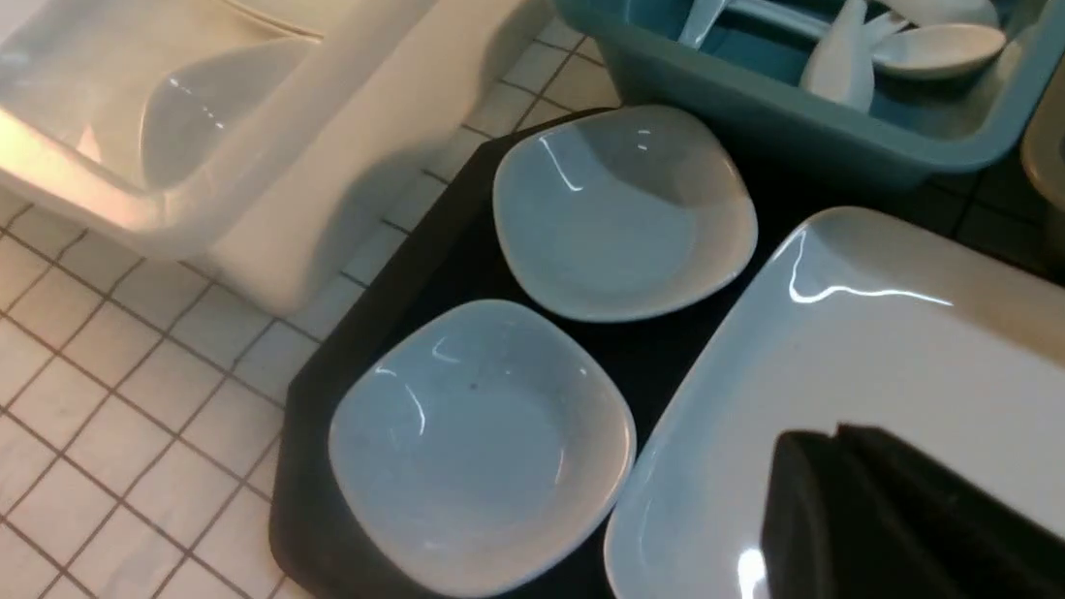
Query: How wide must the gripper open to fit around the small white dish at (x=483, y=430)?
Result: 12.7 centimeters.
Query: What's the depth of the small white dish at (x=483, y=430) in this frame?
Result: 42.3 centimeters.
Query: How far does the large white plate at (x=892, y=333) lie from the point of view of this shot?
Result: 42.1 centimeters.
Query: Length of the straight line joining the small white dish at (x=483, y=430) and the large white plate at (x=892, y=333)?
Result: 20.1 centimeters.
